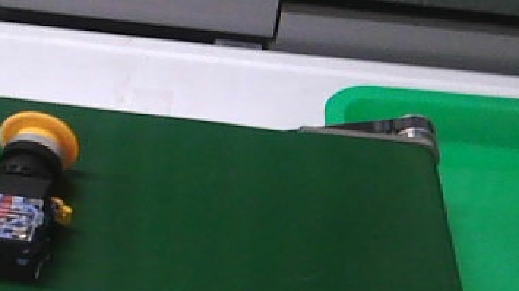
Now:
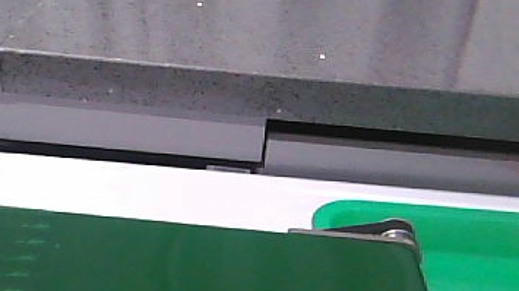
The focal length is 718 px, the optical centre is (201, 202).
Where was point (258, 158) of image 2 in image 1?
[270, 33]
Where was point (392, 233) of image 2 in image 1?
[410, 132]
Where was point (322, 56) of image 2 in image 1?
out of view
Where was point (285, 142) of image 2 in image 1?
[301, 15]
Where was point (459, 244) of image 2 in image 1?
[480, 134]
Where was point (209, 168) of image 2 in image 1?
[218, 43]
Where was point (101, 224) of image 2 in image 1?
[100, 117]
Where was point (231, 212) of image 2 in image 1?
[240, 95]
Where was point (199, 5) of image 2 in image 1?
out of view
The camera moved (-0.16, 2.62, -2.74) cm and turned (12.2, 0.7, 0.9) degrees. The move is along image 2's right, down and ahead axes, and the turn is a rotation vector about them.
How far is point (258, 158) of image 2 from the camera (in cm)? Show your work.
Match in image 1: (270, 33)
Lens distortion: small
Without the rotation = (270, 33) rotated by (-12.2, -0.7, -0.9) degrees = (258, 188)
Shift in y = 188 - 158 = 30 px
Pixels from centre = 188 - 202 = -14 px
Depth = (focal length * move down - pixels from centre * move ahead) / shift = (718 * 2.62 - (-14) * (-2.74)) / 30 = (1881.16 - 38.36) / 30 = 1842.8 / 30 = 61.4 cm
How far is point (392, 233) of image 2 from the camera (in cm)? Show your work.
Match in image 1: (410, 132)
Lens distortion: small
Without the rotation = (410, 132) rotated by (-12.2, -0.7, -0.9) degrees = (401, 282)
Shift in y = 282 - 233 = 49 px
Pixels from centre = 282 - 202 = 80 px
Depth = (focal length * move down - pixels from centre * move ahead) / shift = (718 * 2.62 - 80 * (-2.74)) / 49 = (1881.16 - (-219.2)) / 49 = 2100.36 / 49 = 42.9 cm
